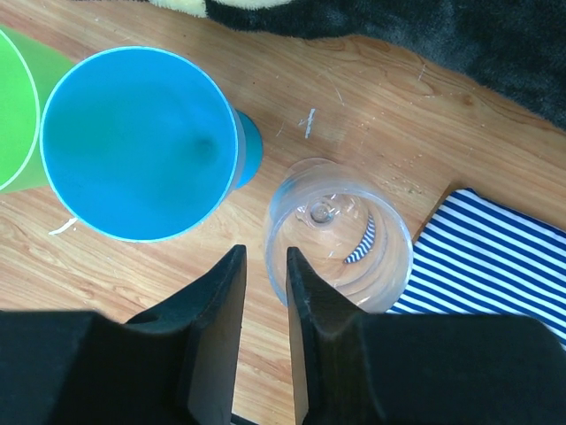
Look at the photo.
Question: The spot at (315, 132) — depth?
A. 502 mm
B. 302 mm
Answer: B. 302 mm

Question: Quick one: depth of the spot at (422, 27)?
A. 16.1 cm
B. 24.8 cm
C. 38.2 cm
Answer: A. 16.1 cm

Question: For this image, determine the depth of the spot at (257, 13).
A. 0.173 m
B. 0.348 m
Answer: A. 0.173 m

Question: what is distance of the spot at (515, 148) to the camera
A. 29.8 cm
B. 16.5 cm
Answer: A. 29.8 cm

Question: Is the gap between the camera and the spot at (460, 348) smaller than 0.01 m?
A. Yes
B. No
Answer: B. No

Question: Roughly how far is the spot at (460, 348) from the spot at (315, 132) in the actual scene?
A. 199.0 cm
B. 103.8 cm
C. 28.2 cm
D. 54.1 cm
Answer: C. 28.2 cm

